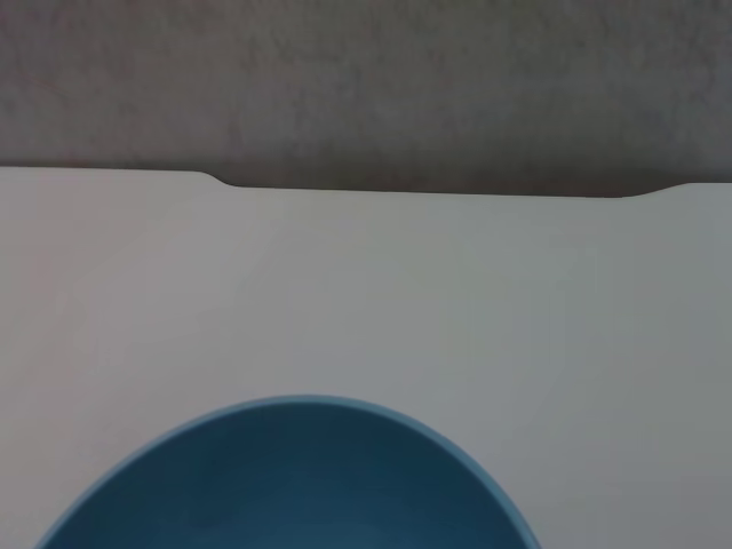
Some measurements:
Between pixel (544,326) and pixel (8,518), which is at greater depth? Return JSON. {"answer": "pixel (544,326)"}
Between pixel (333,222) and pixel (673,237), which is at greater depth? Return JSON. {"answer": "pixel (333,222)"}
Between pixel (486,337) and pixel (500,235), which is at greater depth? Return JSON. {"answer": "pixel (500,235)"}
